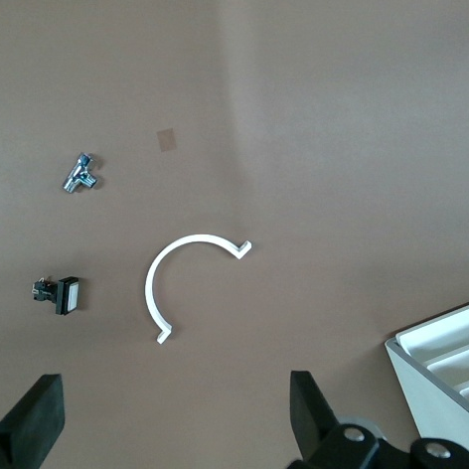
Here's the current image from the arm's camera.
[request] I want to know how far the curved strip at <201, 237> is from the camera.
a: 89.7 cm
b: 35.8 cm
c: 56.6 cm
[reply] c
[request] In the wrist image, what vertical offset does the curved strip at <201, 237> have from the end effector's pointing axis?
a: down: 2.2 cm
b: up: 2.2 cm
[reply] b
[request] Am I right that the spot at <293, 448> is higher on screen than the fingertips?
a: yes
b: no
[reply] b
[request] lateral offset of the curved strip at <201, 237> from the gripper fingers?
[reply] Right: 0.7 cm
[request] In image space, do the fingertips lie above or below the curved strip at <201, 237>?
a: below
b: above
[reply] a
